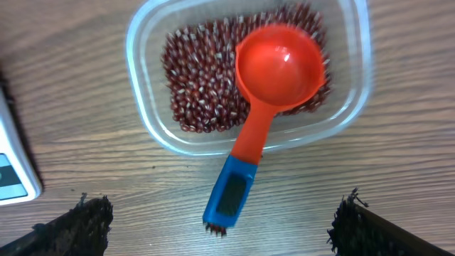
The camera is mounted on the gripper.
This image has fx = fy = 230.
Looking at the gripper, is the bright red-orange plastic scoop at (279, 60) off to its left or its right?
right
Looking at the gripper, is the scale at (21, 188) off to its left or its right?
left
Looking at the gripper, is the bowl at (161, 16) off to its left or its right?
left
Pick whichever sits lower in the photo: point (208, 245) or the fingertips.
point (208, 245)
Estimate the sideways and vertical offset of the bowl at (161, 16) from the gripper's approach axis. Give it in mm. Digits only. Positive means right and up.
(-45, 74)
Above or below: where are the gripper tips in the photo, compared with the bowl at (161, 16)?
below
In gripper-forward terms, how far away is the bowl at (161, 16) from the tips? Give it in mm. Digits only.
107
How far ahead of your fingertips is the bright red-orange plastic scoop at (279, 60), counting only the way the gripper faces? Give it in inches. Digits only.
4.6
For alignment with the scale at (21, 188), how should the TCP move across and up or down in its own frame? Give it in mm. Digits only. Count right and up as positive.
(-233, -101)
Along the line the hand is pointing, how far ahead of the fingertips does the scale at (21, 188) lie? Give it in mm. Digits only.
134
